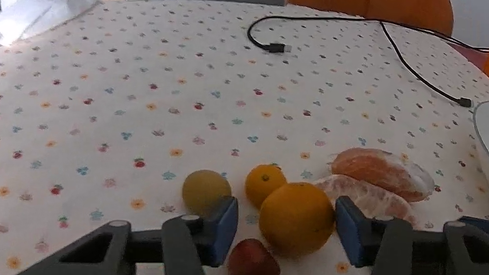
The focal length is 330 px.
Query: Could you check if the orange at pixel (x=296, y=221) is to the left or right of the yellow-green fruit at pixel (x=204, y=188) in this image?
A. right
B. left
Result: A.
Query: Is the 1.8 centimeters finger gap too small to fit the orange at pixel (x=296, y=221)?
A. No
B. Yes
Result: B.
